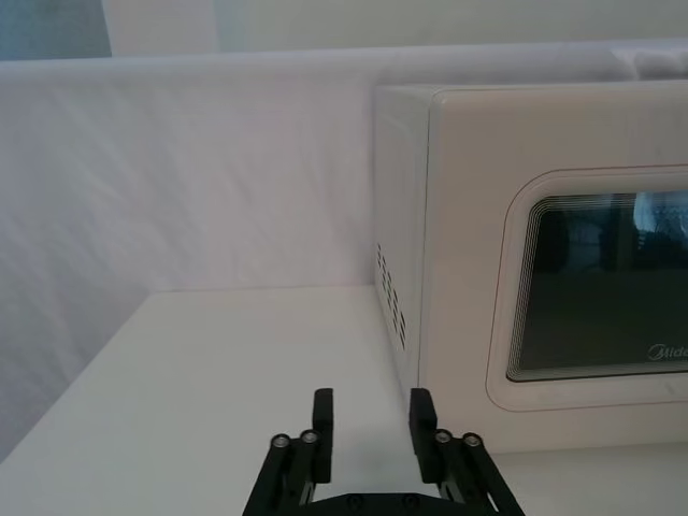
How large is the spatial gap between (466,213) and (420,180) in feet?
0.118

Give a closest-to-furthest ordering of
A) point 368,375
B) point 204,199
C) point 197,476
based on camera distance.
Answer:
1. point 197,476
2. point 368,375
3. point 204,199

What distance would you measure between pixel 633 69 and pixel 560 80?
0.085 meters

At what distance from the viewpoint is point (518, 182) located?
0.219 metres

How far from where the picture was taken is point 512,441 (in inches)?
11.74

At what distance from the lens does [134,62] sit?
46.2cm

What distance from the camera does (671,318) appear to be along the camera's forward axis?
0.876 ft

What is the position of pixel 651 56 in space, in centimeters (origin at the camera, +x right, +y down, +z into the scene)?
(34.9, -23.2, 48.5)

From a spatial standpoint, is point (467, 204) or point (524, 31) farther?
point (524, 31)

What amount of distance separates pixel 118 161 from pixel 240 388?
31.1cm

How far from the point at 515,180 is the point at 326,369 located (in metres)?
0.276

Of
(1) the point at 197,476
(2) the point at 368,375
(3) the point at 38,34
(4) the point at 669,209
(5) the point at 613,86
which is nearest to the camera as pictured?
(5) the point at 613,86

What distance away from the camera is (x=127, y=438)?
34.5 centimetres

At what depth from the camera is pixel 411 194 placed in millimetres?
279

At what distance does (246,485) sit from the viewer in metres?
0.307

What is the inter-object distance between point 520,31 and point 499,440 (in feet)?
1.755

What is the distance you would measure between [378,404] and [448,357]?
0.136m

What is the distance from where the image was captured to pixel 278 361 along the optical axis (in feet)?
1.428

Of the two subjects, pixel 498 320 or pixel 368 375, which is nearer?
pixel 498 320

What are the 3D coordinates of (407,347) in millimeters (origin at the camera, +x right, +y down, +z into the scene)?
(45, 68, 322)

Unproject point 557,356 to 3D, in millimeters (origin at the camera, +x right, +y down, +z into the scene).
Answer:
(135, 63, 273)

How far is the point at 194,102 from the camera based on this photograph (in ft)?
1.576

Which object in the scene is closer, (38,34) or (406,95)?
(406,95)
